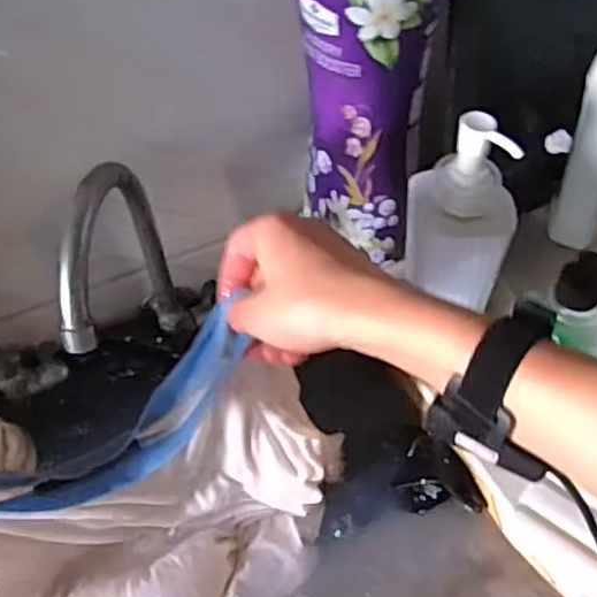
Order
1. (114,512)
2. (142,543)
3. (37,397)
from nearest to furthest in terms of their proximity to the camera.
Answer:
(114,512) < (142,543) < (37,397)

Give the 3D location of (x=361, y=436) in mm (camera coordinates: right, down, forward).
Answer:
(62, 131, 677)

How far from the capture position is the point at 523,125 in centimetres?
75.2

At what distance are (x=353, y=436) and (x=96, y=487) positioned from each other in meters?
0.288

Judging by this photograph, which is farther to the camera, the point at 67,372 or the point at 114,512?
the point at 67,372

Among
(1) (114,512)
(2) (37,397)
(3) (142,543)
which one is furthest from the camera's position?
(2) (37,397)

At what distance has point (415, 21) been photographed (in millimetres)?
517

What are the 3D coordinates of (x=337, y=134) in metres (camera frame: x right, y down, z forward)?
(0.035, -0.132, 0.606)

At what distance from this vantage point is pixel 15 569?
0.570 metres

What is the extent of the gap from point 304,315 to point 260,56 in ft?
1.212

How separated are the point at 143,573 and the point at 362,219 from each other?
348mm

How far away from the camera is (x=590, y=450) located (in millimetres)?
287

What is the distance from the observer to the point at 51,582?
59.0cm

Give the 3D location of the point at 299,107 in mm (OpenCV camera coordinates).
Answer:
(5, -170, 676)

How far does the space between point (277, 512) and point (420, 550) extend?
0.423ft

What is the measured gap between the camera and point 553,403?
29.2cm

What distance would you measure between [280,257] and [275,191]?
1.176ft

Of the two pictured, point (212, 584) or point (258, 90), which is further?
point (258, 90)

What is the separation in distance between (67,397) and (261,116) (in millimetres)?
323

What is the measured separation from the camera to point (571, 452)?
295 millimetres

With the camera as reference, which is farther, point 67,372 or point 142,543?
point 67,372

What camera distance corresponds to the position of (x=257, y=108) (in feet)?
2.222

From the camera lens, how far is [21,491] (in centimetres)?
43.4
